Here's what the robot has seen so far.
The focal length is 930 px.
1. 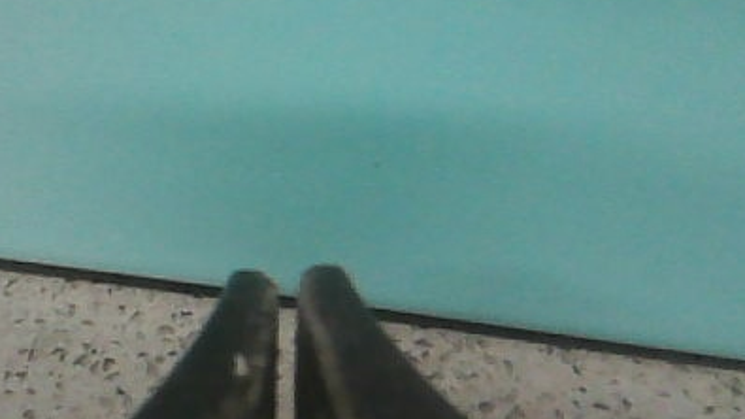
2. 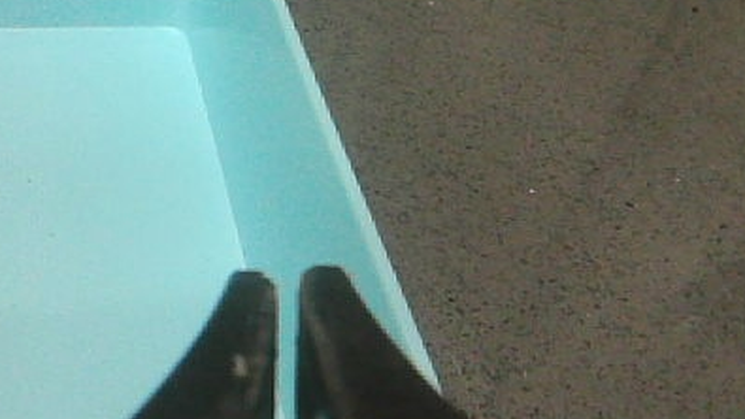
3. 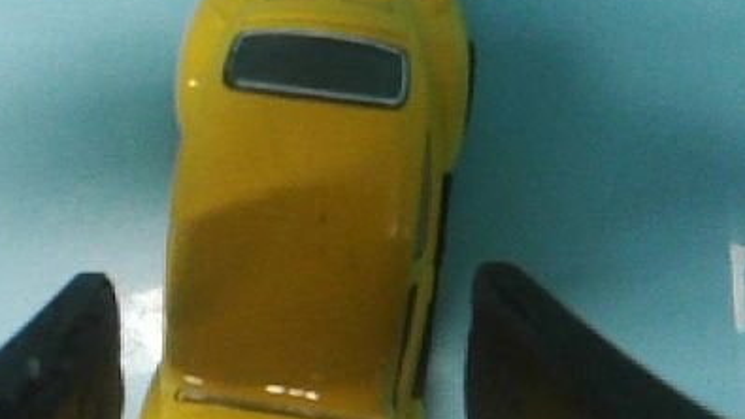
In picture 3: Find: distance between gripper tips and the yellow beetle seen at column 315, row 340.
1.3 cm in a straight line.
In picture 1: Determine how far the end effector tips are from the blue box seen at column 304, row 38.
The gap is 5.0 cm.
